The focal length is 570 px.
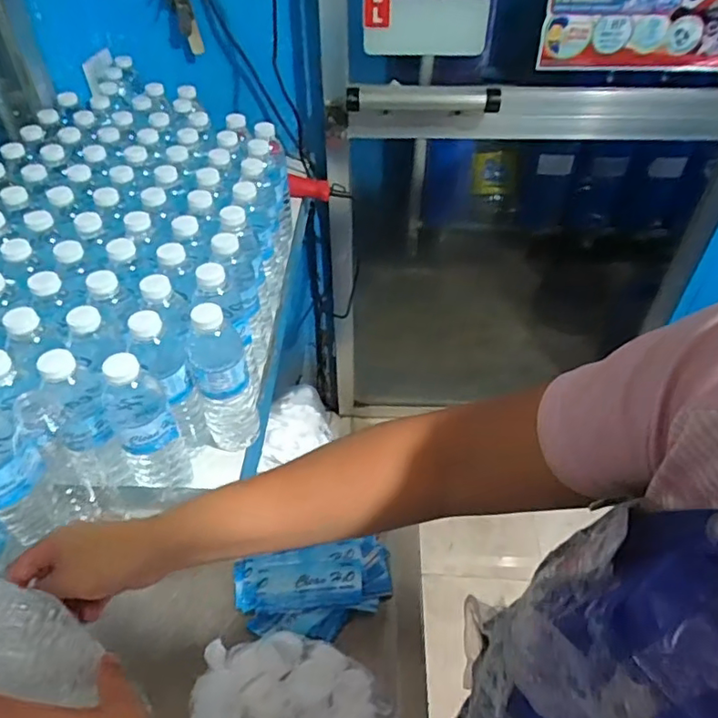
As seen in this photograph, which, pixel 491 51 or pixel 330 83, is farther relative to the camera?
pixel 491 51

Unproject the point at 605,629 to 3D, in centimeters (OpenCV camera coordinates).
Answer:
(10.8, 11.9, 25.0)

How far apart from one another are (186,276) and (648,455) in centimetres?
55.4

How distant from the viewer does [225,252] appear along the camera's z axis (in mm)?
692

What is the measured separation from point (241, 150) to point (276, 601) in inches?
26.20

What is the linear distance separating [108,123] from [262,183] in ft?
0.970

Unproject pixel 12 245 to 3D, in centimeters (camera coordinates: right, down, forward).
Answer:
(-40.7, -13.3, 66.8)

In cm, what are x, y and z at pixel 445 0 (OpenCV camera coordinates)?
(15.3, -63.9, 101.4)

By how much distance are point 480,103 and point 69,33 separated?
76.2 centimetres

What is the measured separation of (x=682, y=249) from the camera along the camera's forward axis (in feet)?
4.732

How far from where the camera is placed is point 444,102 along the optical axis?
3.565 feet

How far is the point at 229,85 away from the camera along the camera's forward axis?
3.834 feet

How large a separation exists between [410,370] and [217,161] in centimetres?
143.2

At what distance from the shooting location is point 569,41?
1.059 meters

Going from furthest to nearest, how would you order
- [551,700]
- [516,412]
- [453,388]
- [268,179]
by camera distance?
[453,388], [268,179], [516,412], [551,700]

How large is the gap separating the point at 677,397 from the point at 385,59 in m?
1.019

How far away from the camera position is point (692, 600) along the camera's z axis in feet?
0.680

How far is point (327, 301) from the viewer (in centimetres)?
145.9

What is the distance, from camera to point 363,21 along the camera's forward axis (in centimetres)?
107.5

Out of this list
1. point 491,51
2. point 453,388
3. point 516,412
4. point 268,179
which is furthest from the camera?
point 491,51

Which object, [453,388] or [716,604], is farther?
[453,388]

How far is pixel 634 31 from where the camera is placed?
3.451ft

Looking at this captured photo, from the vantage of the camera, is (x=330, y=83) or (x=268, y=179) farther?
(x=330, y=83)
